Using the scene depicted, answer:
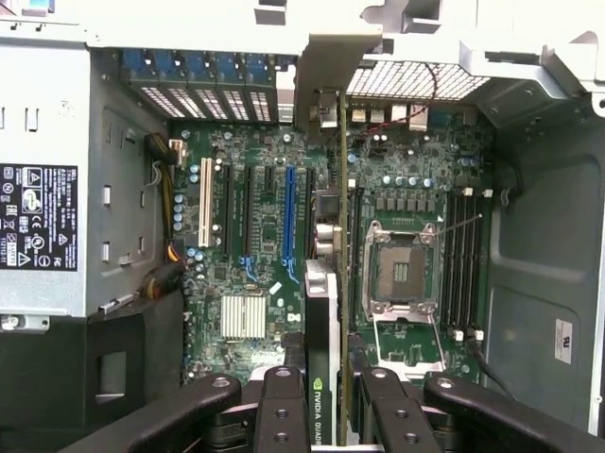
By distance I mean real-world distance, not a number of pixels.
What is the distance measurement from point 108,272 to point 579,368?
334 millimetres

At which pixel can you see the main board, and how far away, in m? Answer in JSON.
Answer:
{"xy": [246, 274], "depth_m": 0.373}

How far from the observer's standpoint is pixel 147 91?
0.916 ft

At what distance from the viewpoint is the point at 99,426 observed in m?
0.236

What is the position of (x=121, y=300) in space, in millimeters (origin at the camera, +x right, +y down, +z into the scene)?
(-132, 51, 272)

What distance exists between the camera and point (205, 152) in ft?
1.211

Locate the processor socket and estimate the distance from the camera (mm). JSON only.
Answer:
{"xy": [402, 274], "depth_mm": 378}

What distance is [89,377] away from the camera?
0.231 m

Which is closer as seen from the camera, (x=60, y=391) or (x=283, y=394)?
(x=283, y=394)

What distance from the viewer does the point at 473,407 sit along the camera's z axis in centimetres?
9.0

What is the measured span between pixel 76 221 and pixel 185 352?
198 mm

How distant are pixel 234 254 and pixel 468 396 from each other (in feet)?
0.987

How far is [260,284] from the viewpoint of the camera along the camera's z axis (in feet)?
1.225

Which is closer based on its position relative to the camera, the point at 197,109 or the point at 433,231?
the point at 197,109

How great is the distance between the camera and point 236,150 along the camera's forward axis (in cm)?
37.0

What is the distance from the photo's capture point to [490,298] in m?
0.376

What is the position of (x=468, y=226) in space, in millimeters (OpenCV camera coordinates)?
(170, -5, 377)

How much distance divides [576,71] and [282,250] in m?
0.267

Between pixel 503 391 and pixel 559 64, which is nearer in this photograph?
pixel 559 64
